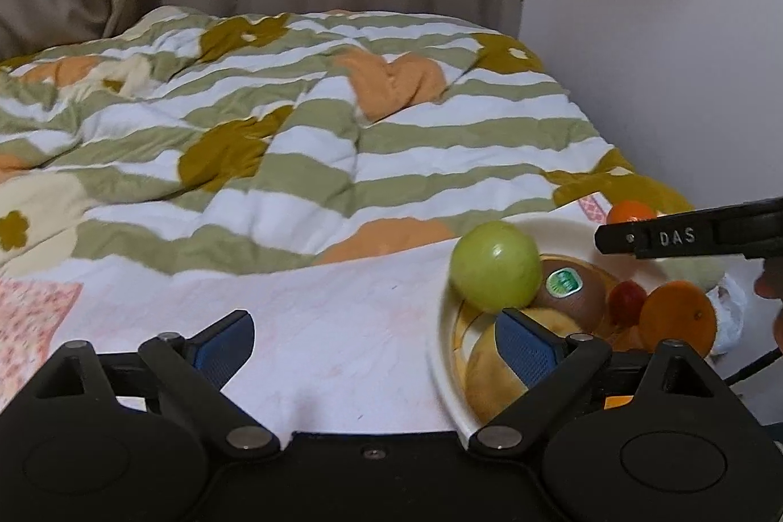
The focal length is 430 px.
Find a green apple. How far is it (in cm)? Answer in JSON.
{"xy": [496, 268], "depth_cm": 22.4}
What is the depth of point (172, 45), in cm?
84.9
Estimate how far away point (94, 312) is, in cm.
26.1
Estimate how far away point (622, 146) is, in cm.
87.6
